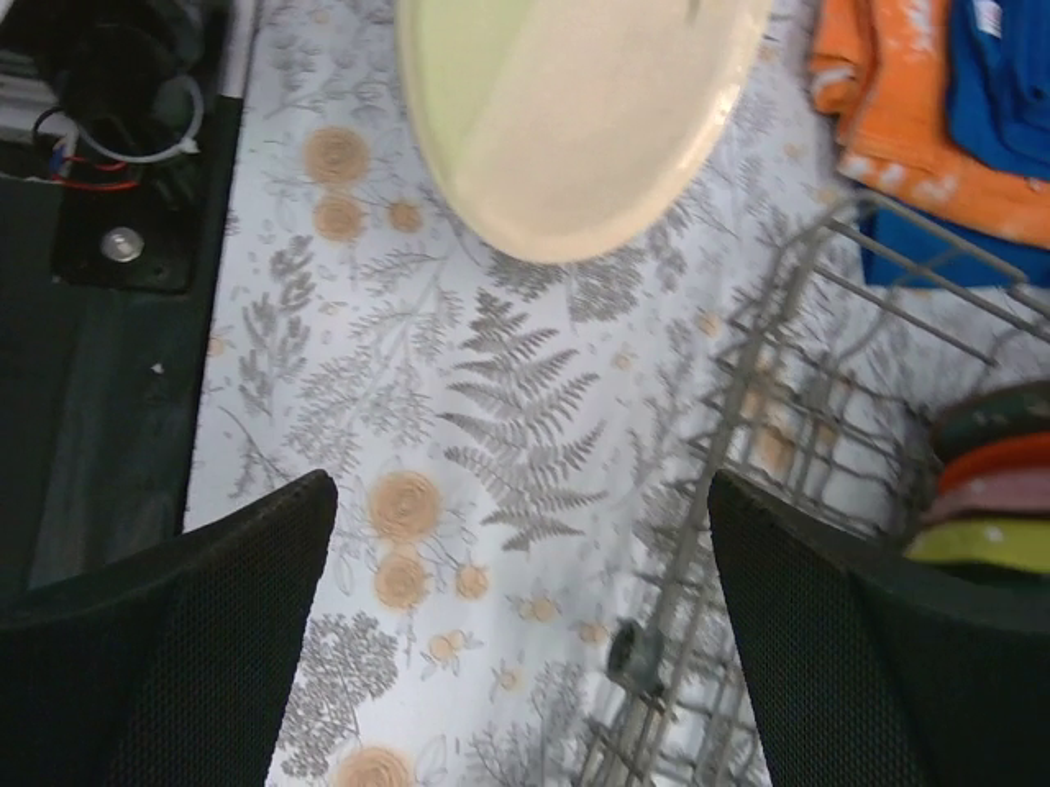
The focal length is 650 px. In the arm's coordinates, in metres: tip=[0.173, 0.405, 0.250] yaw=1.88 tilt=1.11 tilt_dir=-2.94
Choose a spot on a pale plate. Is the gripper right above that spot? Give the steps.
Pale plate: pixel (566, 115)
Going straight down, the gripper lands at: (440, 524)
Gap right in the image ≈ 0.034 m
Gap up in the image ≈ 0.155 m
Image right, in the arm's axes = (cos(yaw), sin(yaw)) = (cos(1.88), sin(1.88)) = (-0.304, 0.953)
Image up, in the arm's axes = (-sin(yaw), cos(yaw)) = (-0.953, -0.304)
Move = gap right · image right + gap up · image up = 0.034 · (-0.304, 0.953) + 0.155 · (-0.953, -0.304) = (-0.158, -0.015) m
Goal = tip + move = (0.173, 0.405) + (-0.158, -0.015) = (0.015, 0.390) m
Distance to move = √((-0.158)² + (-0.015)²) = 0.159 m
Lined up (within 0.02 m)? 0.159 ≥ 0.02, so no
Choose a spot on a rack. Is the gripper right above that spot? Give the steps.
Rack: pixel (811, 410)
Going straight down, the gripper lands at: (440, 524)
Gap right in the image ≈ 0.240 m
Gap up in the image ≈ 0.074 m
Image right, in the arm's axes = (cos(yaw), sin(yaw)) = (cos(1.88), sin(1.88)) = (-0.304, 0.953)
Image up, in the arm's axes = (-sin(yaw), cos(yaw)) = (-0.953, -0.304)
Move = gap right · image right + gap up · image up = 0.240 · (-0.304, 0.953) + 0.074 · (-0.953, -0.304) = (-0.143, 0.206) m
Goal = tip + move = (0.173, 0.405) + (-0.143, 0.206) = (0.030, 0.611) m
Distance to move = √((-0.143)² + 0.206²) = 0.251 m
Lined up (within 0.02 m)? 0.251 ≥ 0.02, so no
